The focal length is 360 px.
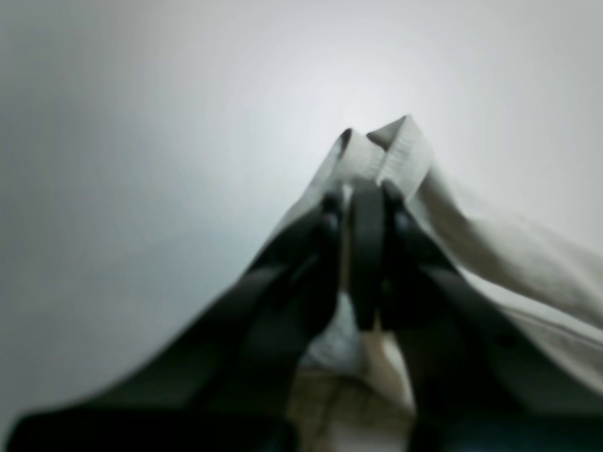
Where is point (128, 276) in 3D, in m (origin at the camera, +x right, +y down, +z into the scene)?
(-0.070, 0.021, 0.158)

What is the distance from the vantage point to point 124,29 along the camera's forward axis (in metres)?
0.176

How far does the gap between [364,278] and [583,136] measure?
0.590 feet

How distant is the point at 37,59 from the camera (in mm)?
172

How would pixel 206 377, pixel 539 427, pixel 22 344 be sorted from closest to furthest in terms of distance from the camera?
pixel 539 427, pixel 206 377, pixel 22 344

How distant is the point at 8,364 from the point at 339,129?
165 millimetres

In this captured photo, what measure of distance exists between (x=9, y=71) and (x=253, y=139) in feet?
0.347

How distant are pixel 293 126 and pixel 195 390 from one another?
140mm

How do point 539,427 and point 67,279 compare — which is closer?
point 539,427

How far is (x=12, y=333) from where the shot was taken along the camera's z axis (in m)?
0.153

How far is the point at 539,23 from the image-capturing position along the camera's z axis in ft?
0.633

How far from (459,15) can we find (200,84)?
0.479 feet

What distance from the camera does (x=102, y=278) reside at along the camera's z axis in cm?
15.8

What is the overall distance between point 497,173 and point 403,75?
2.84 inches

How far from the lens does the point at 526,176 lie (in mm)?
176

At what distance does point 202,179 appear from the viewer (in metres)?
0.166

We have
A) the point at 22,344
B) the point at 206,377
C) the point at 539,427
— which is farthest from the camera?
the point at 22,344

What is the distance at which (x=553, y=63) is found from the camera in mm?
189

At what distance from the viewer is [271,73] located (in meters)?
0.177

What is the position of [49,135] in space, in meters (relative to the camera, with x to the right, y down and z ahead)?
(-0.105, -0.038, 0.166)

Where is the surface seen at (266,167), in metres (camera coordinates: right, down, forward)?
(-0.015, -0.027, 0.169)

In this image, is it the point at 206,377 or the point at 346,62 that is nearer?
the point at 206,377

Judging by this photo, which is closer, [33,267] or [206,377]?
[206,377]
